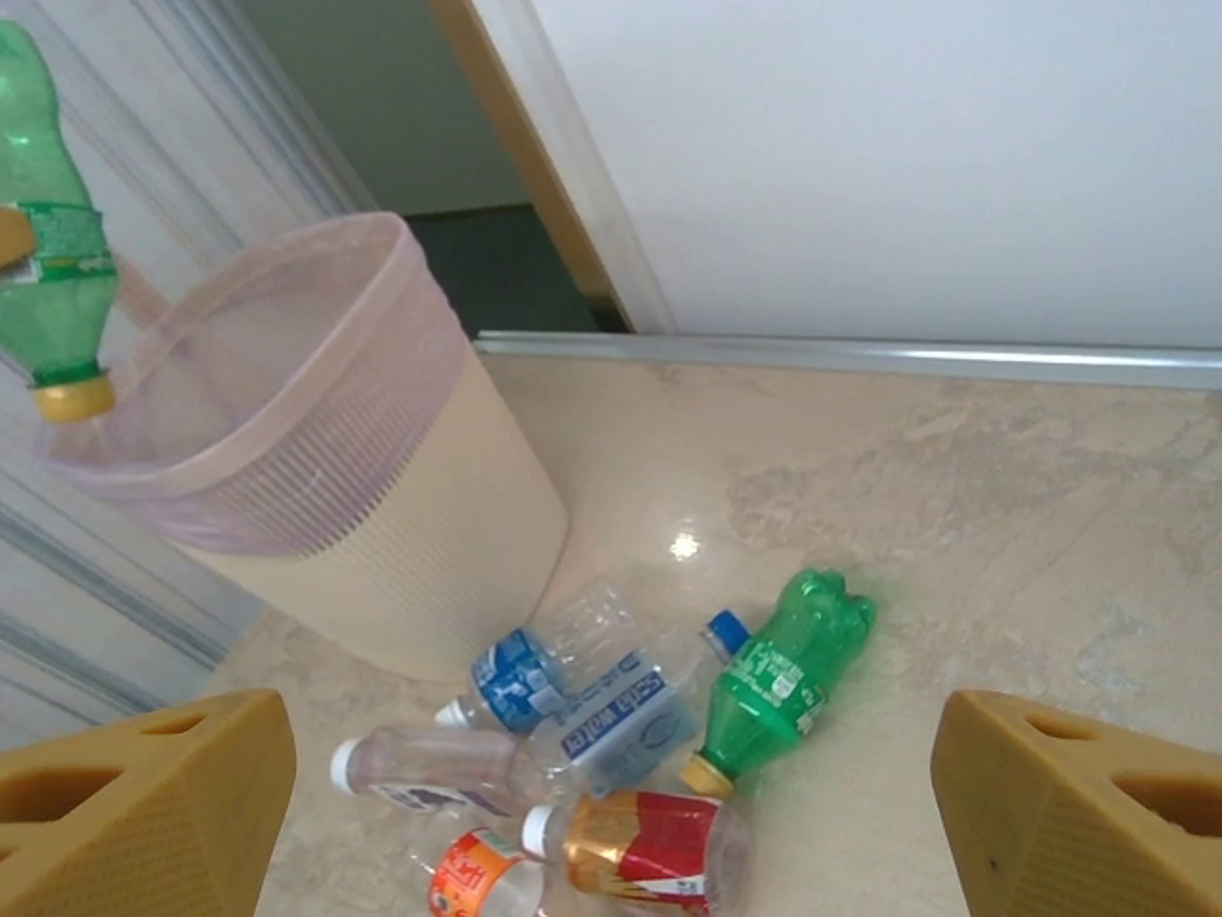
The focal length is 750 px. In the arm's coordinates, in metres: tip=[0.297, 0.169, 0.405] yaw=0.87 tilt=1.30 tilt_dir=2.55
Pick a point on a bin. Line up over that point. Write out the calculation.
Bin: pixel (365, 518)
Spot straight below the gripper: below the picture
Offset right in the picture ≈ -0.248 m
Offset up in the picture ≈ 0.271 m
Picture right, in the arm's axes = (cos(yaw), sin(yaw)) = (cos(0.87), sin(0.87)) = (0.645, 0.764)
Picture up, in the arm's axes = (-sin(yaw), cos(yaw)) = (-0.764, 0.645)
Move = offset right * picture right + offset up * picture up = -0.248 * (0.645, 0.764) + 0.271 * (-0.764, 0.645) = (-0.367, -0.015) m
New position = tip + move = (0.297, 0.169) + (-0.367, -0.015) = (-0.070, 0.154) m
Distance to move = sqrt((-0.367)^2 + (-0.015)^2) = 0.367 m
Lined up already (within 0.02 m)? 0.367 >= 0.02, so no
